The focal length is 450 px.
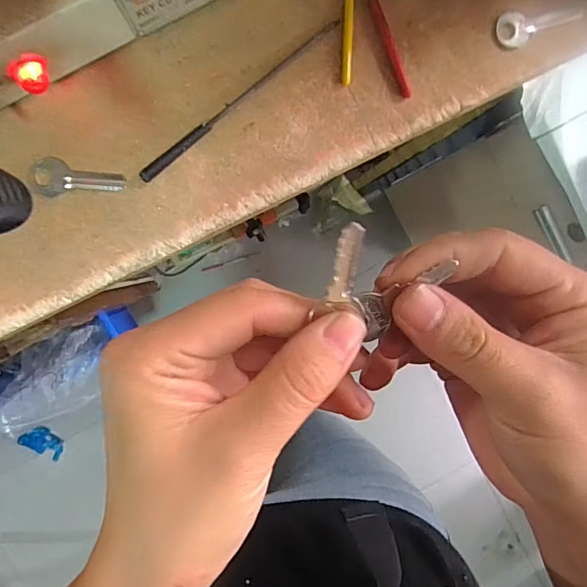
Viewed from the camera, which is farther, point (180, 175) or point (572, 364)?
point (180, 175)

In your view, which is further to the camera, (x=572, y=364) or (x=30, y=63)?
(x=30, y=63)

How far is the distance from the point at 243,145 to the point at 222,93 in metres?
0.030

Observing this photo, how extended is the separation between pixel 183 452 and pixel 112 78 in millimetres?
211

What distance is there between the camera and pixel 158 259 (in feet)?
0.841

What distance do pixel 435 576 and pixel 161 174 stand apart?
0.313 meters

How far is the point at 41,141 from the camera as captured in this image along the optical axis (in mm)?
246

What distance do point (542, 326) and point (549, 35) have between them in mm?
197

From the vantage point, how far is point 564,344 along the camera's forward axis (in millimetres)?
143

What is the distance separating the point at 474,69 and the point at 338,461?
36.9cm

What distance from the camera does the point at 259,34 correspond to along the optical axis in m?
0.247

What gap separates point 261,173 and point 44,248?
5.02 inches

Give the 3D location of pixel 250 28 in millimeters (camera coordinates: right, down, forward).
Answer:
(-23, -145, 246)

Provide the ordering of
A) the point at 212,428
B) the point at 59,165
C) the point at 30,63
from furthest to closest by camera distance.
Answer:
the point at 59,165, the point at 30,63, the point at 212,428

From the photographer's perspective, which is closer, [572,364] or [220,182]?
[572,364]

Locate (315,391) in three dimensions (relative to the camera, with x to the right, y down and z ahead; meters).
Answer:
(0.006, 0.028, 0.127)

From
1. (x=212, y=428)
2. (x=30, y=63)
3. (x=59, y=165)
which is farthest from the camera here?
(x=59, y=165)

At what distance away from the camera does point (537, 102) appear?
424 mm

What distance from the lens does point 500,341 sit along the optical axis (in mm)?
138

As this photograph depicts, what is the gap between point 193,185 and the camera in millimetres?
253

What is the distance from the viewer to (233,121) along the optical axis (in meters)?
0.250

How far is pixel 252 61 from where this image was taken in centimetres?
24.9

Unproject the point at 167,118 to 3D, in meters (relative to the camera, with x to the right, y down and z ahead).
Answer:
(-0.069, -0.096, 0.249)
